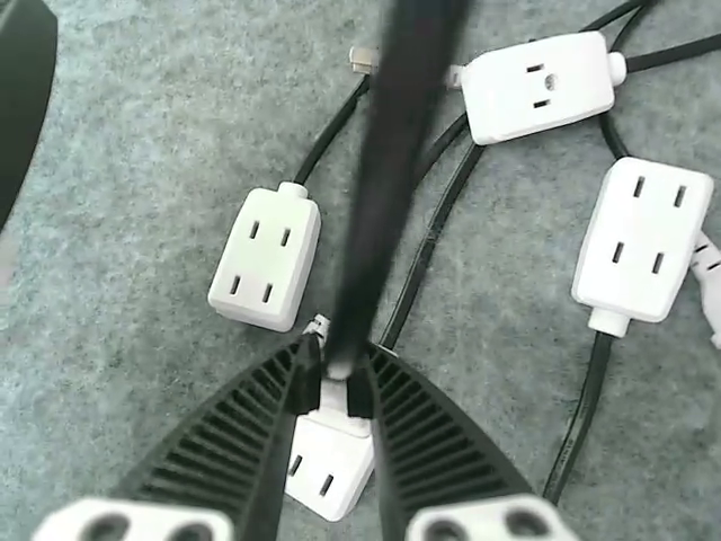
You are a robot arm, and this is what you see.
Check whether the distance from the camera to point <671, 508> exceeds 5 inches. Yes.
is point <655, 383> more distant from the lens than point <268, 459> Yes.
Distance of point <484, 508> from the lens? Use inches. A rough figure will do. 3
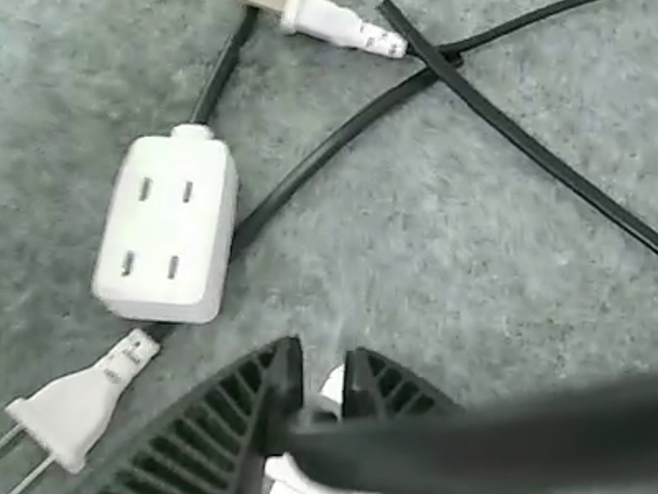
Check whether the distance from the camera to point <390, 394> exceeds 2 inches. Yes.
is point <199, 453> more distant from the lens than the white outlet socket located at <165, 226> No.
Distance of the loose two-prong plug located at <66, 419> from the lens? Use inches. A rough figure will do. 8
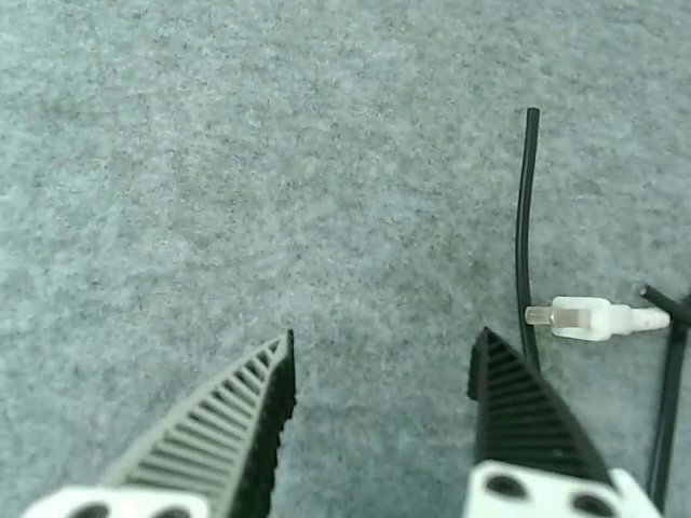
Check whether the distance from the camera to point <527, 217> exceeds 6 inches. Yes.
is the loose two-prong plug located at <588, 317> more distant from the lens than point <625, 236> No.
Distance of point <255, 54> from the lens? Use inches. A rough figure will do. 9
